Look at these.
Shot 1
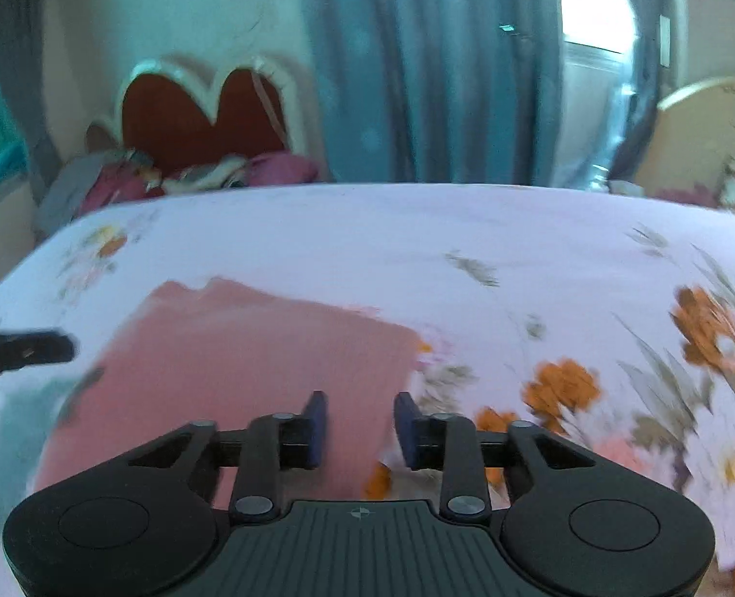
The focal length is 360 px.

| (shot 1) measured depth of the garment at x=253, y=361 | 23.7 cm |
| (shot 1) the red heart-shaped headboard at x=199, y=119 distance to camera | 123.3 cm |
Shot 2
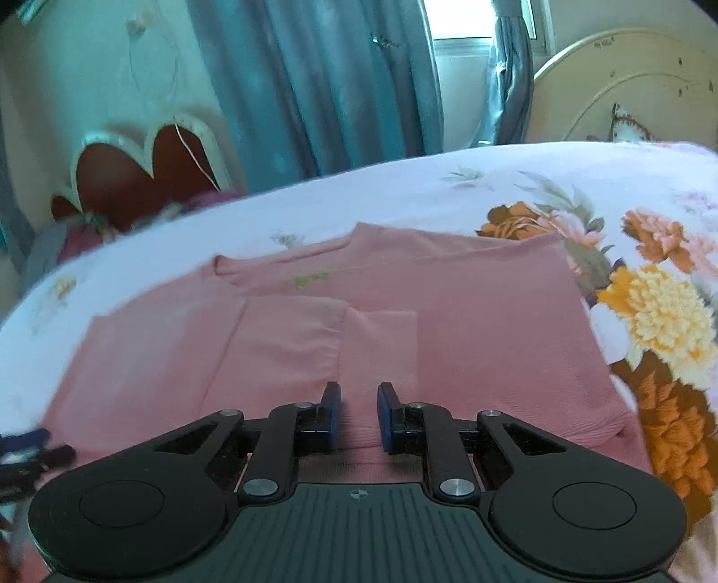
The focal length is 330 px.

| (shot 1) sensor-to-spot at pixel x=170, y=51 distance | 107.6 cm |
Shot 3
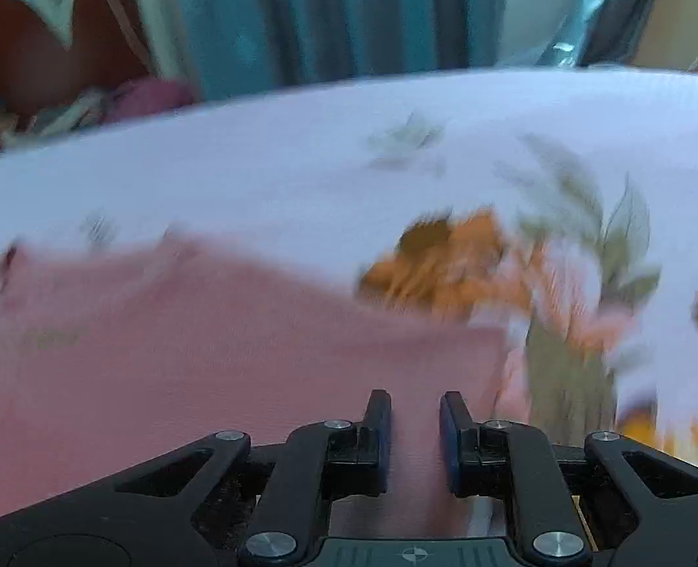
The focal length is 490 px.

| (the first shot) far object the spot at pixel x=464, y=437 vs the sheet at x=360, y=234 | the sheet at x=360, y=234 |
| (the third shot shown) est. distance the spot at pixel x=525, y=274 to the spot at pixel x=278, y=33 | 110.3 cm |
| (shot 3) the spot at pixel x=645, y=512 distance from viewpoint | 5.4 cm |
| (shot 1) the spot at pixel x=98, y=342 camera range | 27.5 cm |
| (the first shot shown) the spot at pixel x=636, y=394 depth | 17.5 cm |
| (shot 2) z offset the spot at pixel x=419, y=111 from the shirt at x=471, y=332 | 79.4 cm |
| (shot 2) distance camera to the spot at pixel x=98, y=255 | 54.4 cm |
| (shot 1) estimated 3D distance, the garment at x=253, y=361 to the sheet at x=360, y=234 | 17.1 cm |
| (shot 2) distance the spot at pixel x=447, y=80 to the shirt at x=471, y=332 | 118.4 cm |
